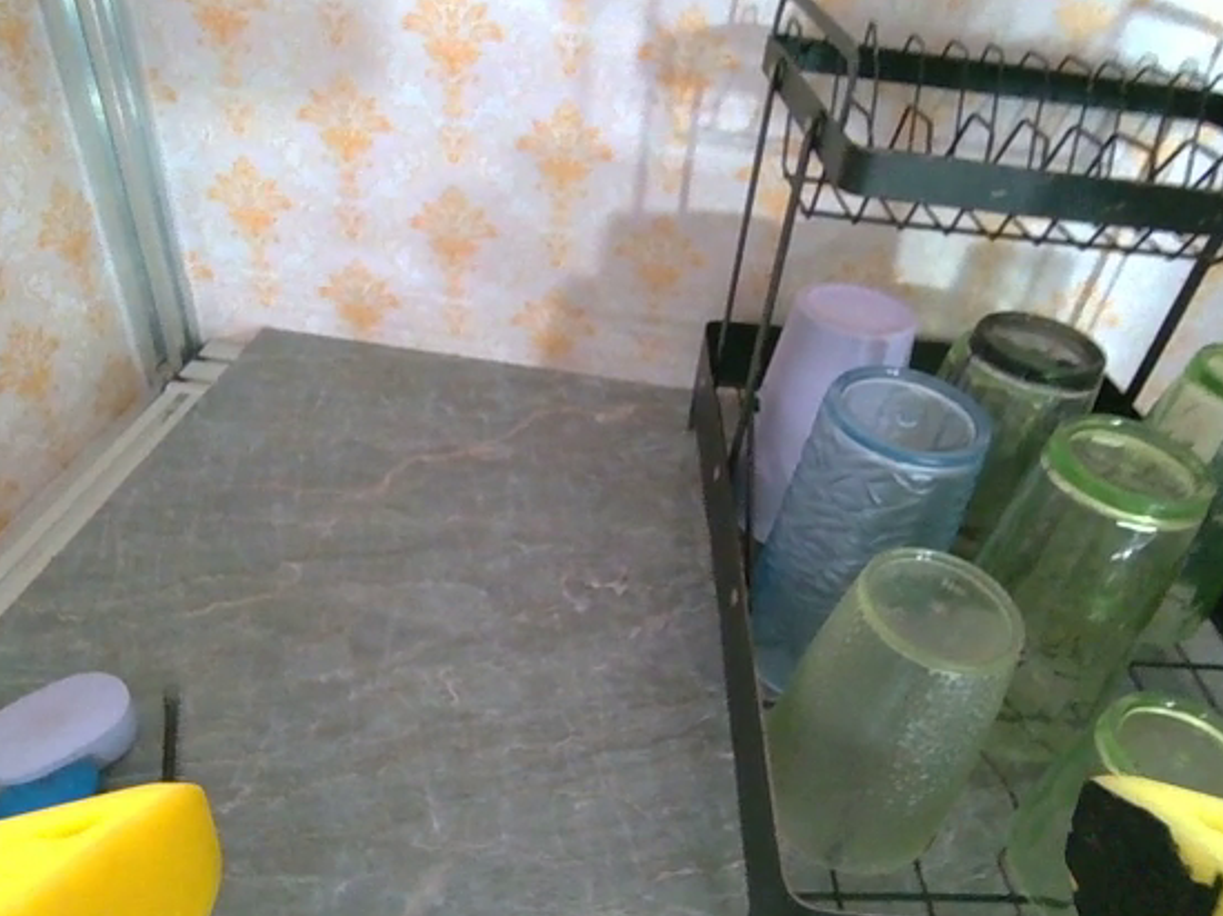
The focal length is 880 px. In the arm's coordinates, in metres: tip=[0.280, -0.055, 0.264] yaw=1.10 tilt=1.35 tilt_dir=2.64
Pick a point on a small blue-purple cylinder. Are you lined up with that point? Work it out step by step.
Small blue-purple cylinder: pixel (54, 730)
Going straight down, the gripper lands: below the image
Gap right in the image ≈ -0.209 m
Gap up in the image ≈ 0.164 m
Image right, in the arm's axes = (cos(yaw), sin(yaw)) = (cos(1.10), sin(1.10)) = (0.454, 0.891)
Image up, in the arm's axes = (-sin(yaw), cos(yaw)) = (-0.891, 0.454)
Move = gap right × image right + gap up × image up = -0.209 × (0.454, 0.891) + 0.164 × (-0.891, 0.454) = (-0.241, -0.112) m
Target = tip + move = (0.280, -0.055) + (-0.241, -0.112) = (0.039, -0.167) m
Distance to move = √((-0.241)² + (-0.112)²) = 0.266 m
Lined up (within 0.02 m)? 0.266 ≥ 0.02, so no
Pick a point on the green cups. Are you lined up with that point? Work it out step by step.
Green cups: pixel (901, 701)
Going straight down, the gripper lands: below the image
Gap right in the image ≈ 0.106 m
Gap up in the image ≈ 0.136 m
Image right, in the arm's axes = (cos(yaw), sin(yaw)) = (cos(1.10), sin(1.10)) = (0.454, 0.891)
Image up, in the arm's axes = (-sin(yaw), cos(yaw)) = (-0.891, 0.454)
Move = gap right × image right + gap up × image up = 0.106 × (0.454, 0.891) + 0.136 × (-0.891, 0.454) = (-0.073, 0.156) m
Target = tip + move = (0.280, -0.055) + (-0.073, 0.156) = (0.207, 0.101) m
Distance to move = √((-0.073)² + 0.156²) = 0.172 m
Lined up (within 0.02 m)? 0.172 ≥ 0.02, so no
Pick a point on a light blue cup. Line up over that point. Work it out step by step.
Light blue cup: pixel (872, 490)
Going straight down, the gripper lands: below the image
Gap right in the image ≈ 0.103 m
Gap up in the image ≈ 0.212 m
Image right, in the arm's axes = (cos(yaw), sin(yaw)) = (cos(1.10), sin(1.10)) = (0.454, 0.891)
Image up, in the arm's axes = (-sin(yaw), cos(yaw)) = (-0.891, 0.454)
Move = gap right × image right + gap up × image up = 0.103 × (0.454, 0.891) + 0.212 × (-0.891, 0.454) = (-0.142, 0.188) m
Target = tip + move = (0.280, -0.055) + (-0.142, 0.188) = (0.138, 0.133) m
Distance to move = √((-0.142)² + 0.188²) = 0.236 m
Lined up to begin with (within 0.02 m)? 0.236 ≥ 0.02, so no
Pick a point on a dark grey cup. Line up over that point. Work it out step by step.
Dark grey cup: pixel (1028, 379)
Going straight down, the gripper lands: below the image
Gap right in the image ≈ 0.185 m
Gap up in the image ≈ 0.285 m
Image right, in the arm's axes = (cos(yaw), sin(yaw)) = (cos(1.10), sin(1.10)) = (0.454, 0.891)
Image up, in the arm's axes = (-sin(yaw), cos(yaw)) = (-0.891, 0.454)
Move = gap right × image right + gap up × image up = 0.185 × (0.454, 0.891) + 0.285 × (-0.891, 0.454) = (-0.170, 0.294) m
Target = tip + move = (0.280, -0.055) + (-0.170, 0.294) = (0.110, 0.239) m
Distance to move = √((-0.170)² + 0.294²) = 0.340 m
Lined up to begin with (within 0.02 m)? 0.340 ≥ 0.02, so no
